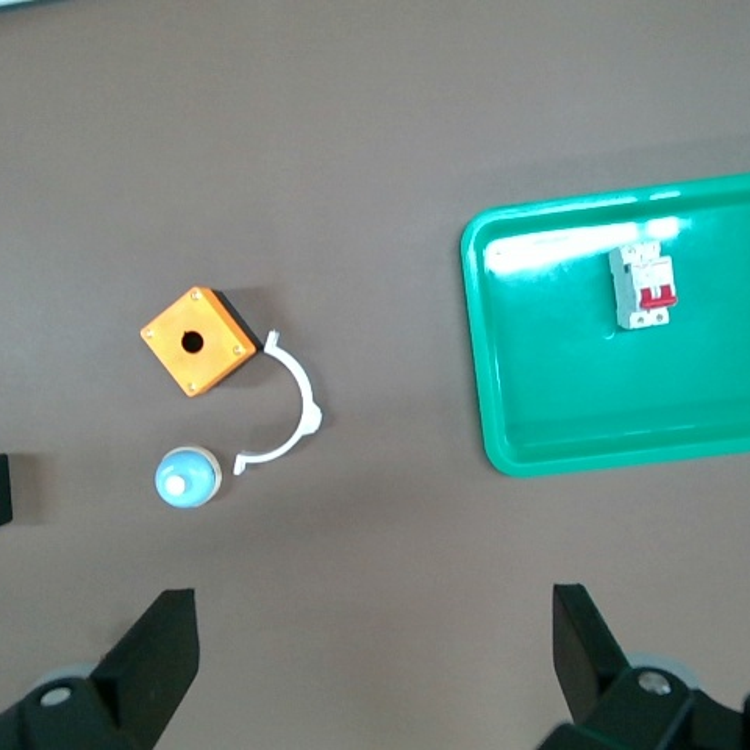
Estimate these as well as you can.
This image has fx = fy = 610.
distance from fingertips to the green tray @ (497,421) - 442 mm
